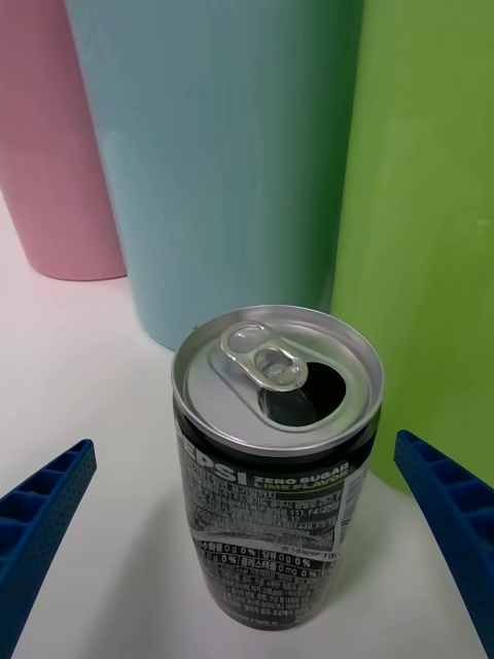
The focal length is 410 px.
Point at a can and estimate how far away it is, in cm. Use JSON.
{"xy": [276, 463], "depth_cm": 8.5}
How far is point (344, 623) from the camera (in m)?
0.143
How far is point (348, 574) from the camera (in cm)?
15.6
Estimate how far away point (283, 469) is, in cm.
8.5
